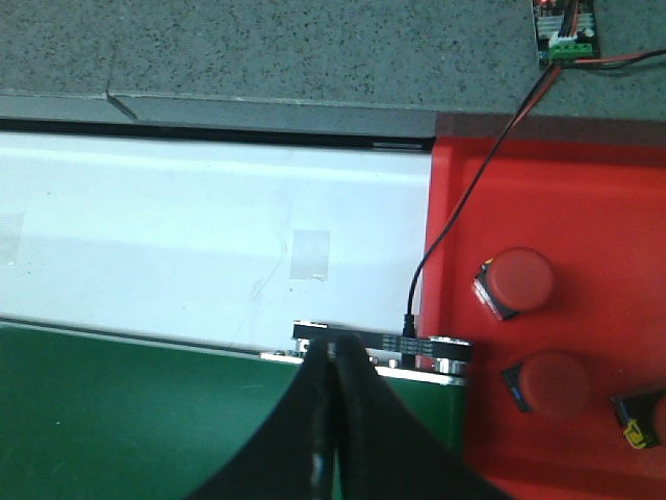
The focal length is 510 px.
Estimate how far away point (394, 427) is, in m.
0.08
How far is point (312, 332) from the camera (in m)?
0.34
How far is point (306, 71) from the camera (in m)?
0.33
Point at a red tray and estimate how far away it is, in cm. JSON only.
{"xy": [584, 203], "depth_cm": 37.2}
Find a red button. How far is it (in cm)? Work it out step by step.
Location: (521, 280)
Edge pixels: (510, 249), (530, 310)
Span in the image = √((530 - 510)² + (310 - 249)²) = 64 px
Actual span ≈ 3.6 cm
Depth = focal length · actual span / span in the image = 510 · 3.6 / 64 = 28.7 cm
